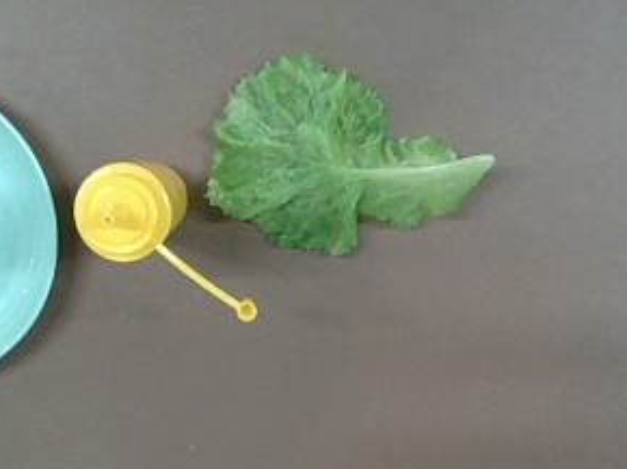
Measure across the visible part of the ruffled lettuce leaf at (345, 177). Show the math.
Actual size ≈ 14.3 cm
Opposite edges: (224, 106), (420, 222)
Apparent size = √((420 − 224)² + (222 − 106)²) = 228 px
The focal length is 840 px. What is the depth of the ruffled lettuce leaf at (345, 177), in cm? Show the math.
Distance = focal length × actual size ÷ apparent size = 840 × 14.3 ÷ 228 = 52.7 cm
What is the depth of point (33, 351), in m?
0.57
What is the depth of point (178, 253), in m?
0.55
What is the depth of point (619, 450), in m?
0.58
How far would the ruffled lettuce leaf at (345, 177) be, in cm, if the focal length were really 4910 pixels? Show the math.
Distance = focal length × actual size ÷ apparent size = 4910 × 14.3 ÷ 228 = 308.0 cm
